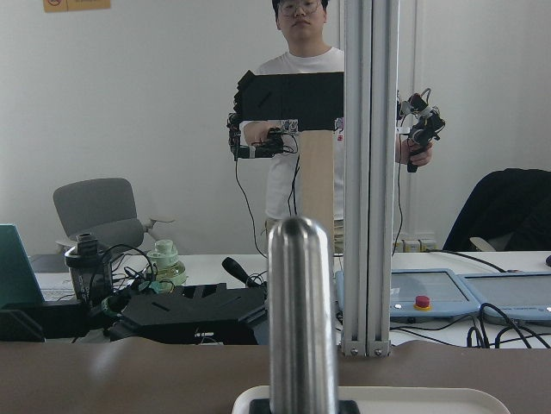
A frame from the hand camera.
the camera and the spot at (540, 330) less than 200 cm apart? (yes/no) yes
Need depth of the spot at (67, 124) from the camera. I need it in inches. 98.2 in
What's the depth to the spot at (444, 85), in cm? 236.3 cm
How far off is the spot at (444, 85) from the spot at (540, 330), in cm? 191.1 cm
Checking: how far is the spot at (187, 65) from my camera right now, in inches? 94.2 in
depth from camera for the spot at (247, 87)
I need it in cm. 108.4 cm
